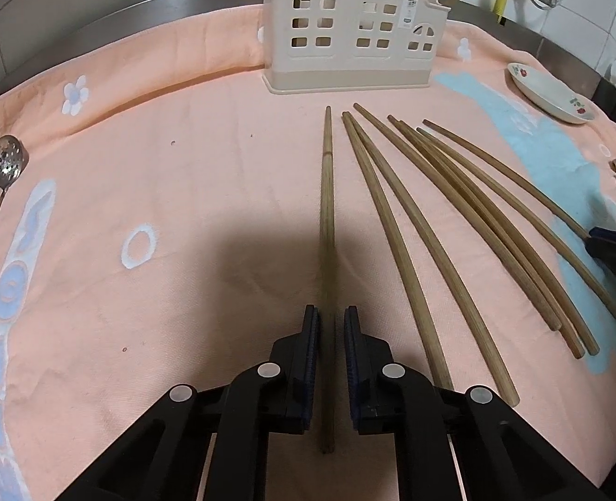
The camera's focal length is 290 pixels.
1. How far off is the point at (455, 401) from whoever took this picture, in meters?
0.068m
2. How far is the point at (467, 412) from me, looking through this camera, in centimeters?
5.9cm
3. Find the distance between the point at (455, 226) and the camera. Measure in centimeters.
16.0cm
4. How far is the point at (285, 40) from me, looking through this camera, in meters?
0.202m
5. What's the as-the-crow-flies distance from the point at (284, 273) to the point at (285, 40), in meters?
0.204m
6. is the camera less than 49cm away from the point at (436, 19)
yes
